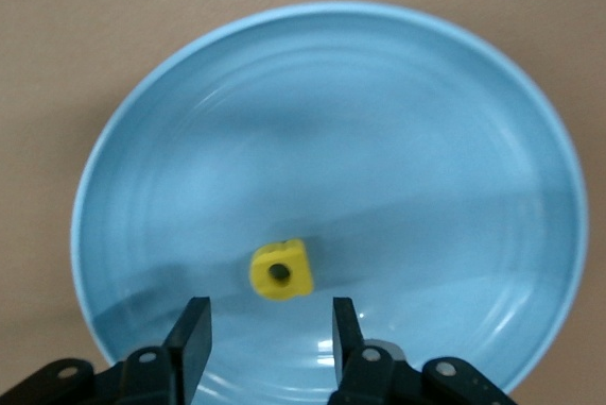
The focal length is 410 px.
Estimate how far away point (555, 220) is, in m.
0.163
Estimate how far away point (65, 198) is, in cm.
17.3
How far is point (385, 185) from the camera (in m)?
0.171
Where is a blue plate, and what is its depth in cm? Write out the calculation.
Pixel: (364, 131)
Edge pixels: (72, 233), (581, 178)
Size in pixels = √((581 - 72)² + (233 - 178)²) = 512 px
True size ≈ 19.0 cm
Distance = focal length × true size / size in pixels = 410 × 19.0 / 512 = 15.2 cm
